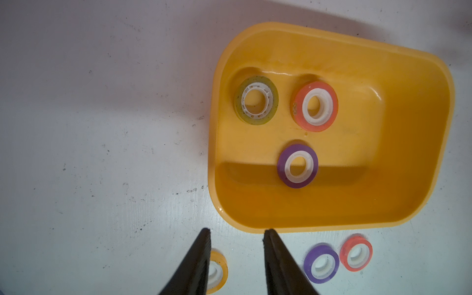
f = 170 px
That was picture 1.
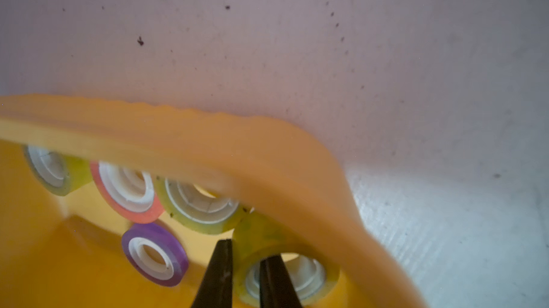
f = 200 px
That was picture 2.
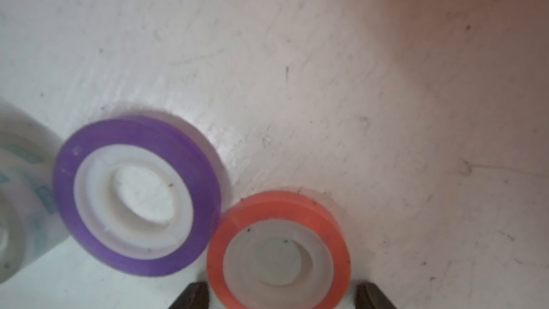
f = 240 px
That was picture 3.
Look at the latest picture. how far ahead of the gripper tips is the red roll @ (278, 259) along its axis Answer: Approximately 0.2 inches.
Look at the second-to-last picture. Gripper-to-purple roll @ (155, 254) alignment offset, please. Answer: 3.1 inches left, 2.5 inches down.
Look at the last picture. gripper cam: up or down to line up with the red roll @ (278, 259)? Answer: Up.
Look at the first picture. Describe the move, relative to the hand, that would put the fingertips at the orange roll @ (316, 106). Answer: 4.0 inches right, 1.4 inches up, 5.6 inches forward.
